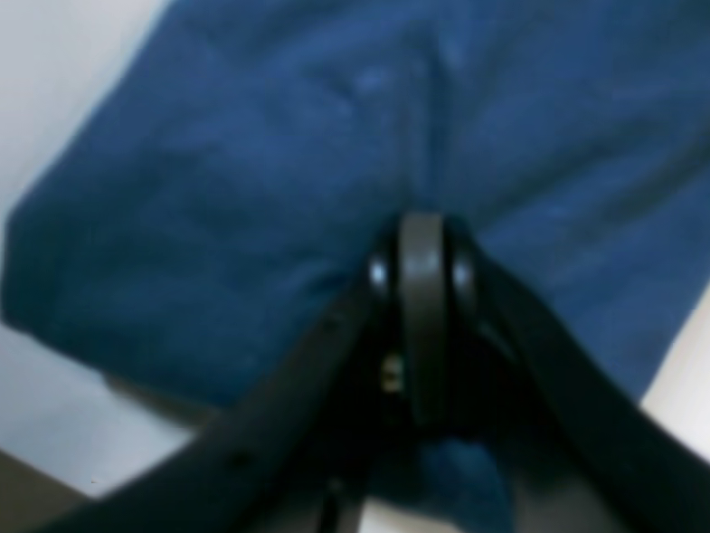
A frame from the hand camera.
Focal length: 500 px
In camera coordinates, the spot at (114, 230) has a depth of 13.6 centimetres.
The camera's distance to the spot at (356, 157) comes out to 12.6 centimetres.
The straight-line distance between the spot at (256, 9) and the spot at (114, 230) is 6.6 centimetres.
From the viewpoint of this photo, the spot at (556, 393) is 6.3 centimetres away.
